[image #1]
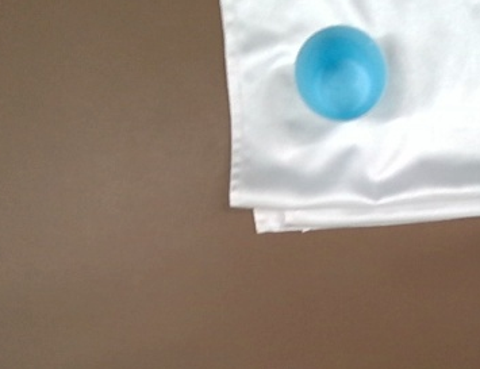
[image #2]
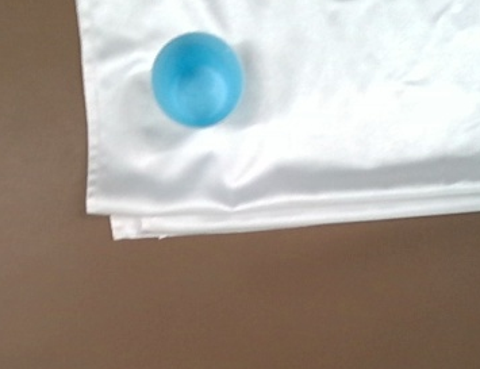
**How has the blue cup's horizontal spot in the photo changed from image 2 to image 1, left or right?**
Right.

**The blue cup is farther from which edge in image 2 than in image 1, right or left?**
Right.

